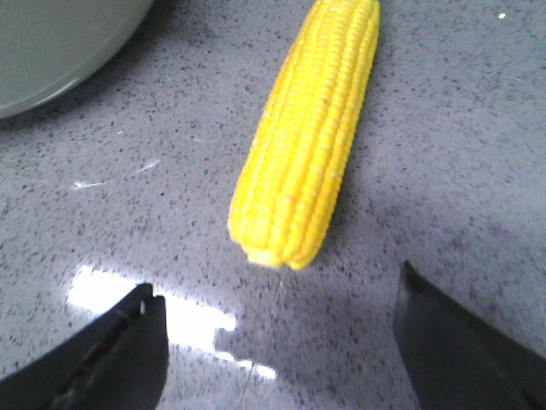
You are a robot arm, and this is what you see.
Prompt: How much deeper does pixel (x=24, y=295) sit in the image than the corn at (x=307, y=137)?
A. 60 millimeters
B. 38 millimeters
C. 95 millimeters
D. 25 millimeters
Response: B. 38 millimeters

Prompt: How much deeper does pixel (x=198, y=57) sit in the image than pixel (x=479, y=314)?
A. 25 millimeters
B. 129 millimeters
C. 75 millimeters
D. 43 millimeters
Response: D. 43 millimeters

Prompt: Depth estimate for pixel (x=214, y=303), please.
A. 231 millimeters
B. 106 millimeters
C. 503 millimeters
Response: A. 231 millimeters

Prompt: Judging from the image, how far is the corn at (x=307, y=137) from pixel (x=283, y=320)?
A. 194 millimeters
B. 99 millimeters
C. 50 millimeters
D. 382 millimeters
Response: B. 99 millimeters

